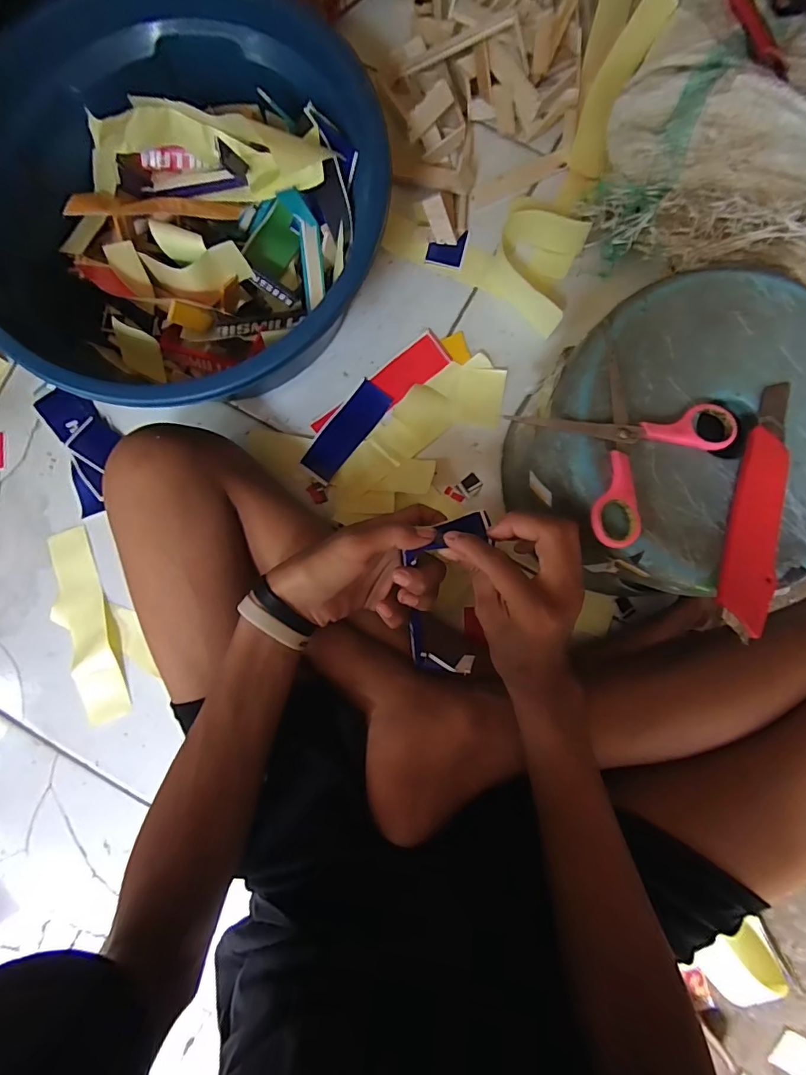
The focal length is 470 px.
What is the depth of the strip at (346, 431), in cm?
48.9
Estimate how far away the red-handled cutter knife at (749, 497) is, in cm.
31.2
